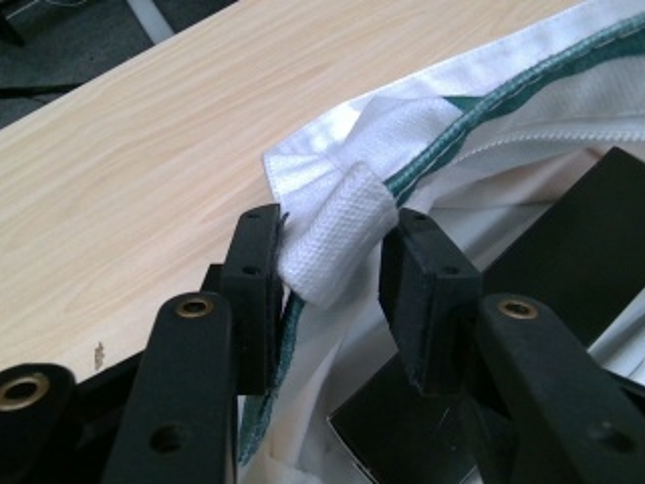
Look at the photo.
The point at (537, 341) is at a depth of seven centimetres.
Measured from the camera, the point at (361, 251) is ten centimetres away.
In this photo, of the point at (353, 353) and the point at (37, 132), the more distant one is the point at (37, 132).
